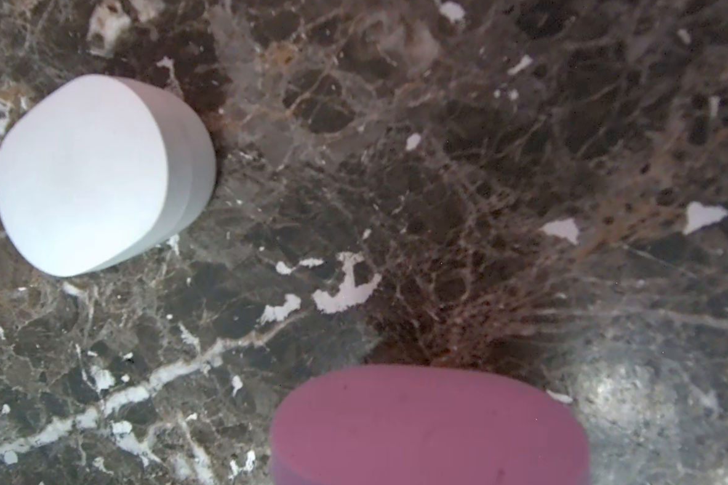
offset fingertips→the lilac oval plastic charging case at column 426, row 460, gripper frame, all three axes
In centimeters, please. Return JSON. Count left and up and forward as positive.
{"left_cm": -1.1, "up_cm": 2.8, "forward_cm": -1.7}

